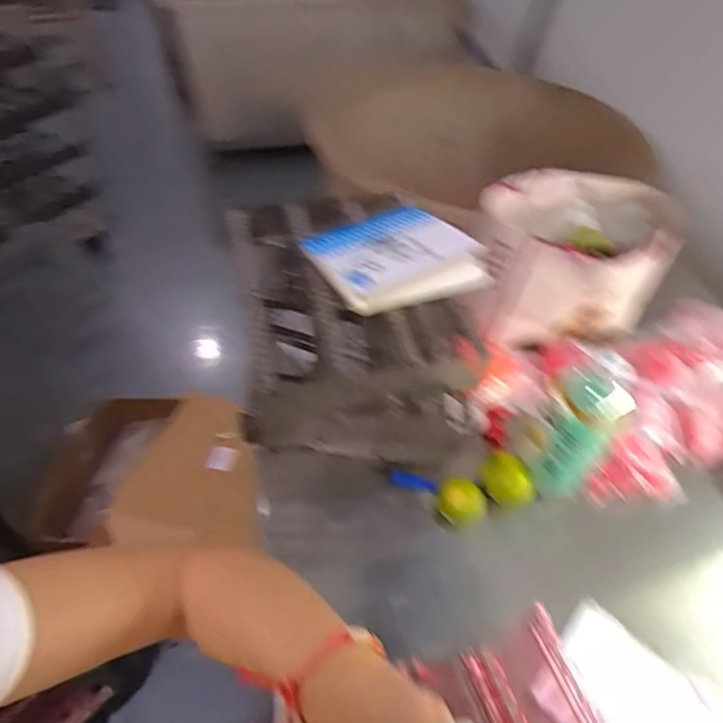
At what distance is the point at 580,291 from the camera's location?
83.0cm

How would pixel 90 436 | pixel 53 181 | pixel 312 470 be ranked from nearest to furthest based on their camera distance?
pixel 312 470
pixel 90 436
pixel 53 181

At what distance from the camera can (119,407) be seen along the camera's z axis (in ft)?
3.854

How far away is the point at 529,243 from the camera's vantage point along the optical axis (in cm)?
80.2

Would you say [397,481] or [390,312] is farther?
[397,481]

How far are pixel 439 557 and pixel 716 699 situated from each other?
0.346m

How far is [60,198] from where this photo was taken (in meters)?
2.283

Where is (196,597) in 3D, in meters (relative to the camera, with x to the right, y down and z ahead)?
(-0.096, 0.138, 0.330)

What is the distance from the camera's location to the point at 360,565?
0.826 meters

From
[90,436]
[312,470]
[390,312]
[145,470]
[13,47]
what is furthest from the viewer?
[13,47]

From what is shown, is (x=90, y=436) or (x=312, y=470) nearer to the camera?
(x=312, y=470)

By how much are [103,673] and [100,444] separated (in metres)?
0.512

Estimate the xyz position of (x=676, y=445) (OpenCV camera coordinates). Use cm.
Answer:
(44.1, 11.8, 79.4)

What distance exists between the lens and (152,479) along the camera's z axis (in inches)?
41.76

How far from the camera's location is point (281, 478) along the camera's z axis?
741mm

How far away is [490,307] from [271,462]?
394 millimetres

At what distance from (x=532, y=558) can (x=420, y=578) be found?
159 mm

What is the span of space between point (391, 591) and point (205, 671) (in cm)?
69.6

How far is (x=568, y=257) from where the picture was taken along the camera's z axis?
796 millimetres

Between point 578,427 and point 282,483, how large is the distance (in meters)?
0.379

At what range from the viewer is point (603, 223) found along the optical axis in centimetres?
89.6

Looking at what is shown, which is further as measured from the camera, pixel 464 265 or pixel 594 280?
pixel 594 280

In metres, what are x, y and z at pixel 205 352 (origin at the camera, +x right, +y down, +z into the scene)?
(-0.672, -0.040, 2.441)
